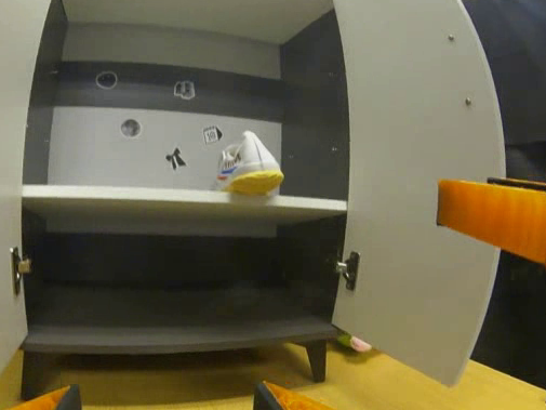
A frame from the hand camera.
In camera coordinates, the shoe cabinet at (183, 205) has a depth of 406 millimeters.
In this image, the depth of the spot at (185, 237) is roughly 595 millimeters.
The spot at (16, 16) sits 222 millimeters from the camera.
